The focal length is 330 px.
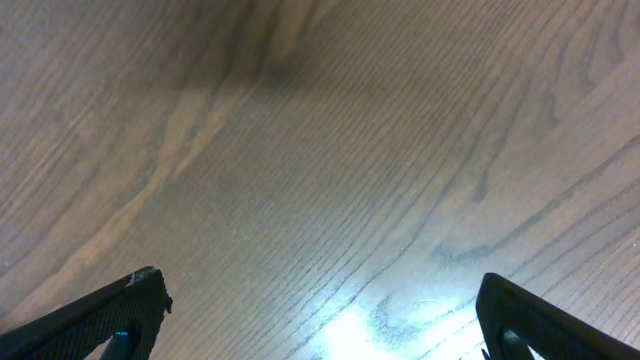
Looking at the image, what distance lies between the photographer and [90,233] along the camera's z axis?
9.98 inches

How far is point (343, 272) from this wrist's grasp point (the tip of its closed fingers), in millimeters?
160

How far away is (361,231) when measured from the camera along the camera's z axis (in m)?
0.247

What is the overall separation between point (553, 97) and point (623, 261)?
0.135m

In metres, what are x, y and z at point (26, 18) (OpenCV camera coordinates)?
(-0.221, -0.122, 0.245)

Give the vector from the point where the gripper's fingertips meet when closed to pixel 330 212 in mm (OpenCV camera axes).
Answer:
(10, -9, 152)

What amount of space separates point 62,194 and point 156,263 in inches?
3.60

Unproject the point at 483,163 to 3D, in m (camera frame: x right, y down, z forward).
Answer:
(0.124, -0.011, 0.241)

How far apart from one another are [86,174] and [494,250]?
320 millimetres

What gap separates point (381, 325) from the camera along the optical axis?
0.251 m

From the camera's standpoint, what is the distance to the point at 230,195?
0.248 m

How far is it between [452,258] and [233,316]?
0.576ft

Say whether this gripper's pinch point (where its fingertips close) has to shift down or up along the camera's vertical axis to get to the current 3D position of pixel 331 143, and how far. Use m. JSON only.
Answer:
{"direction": "up", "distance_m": 0.061}

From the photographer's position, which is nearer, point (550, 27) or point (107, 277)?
point (550, 27)

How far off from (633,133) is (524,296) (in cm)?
25.1

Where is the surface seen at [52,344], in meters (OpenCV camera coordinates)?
(-0.048, 0.030, 0.058)

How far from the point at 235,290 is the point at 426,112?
199 millimetres

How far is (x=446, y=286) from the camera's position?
24.8 cm

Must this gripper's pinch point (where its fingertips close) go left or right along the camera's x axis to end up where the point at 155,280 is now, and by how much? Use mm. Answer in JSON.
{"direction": "left", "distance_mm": 46}

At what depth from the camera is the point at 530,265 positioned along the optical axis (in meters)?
0.244

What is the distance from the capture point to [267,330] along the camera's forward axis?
25.4cm

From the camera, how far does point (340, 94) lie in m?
0.241

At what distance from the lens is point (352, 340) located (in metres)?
0.252
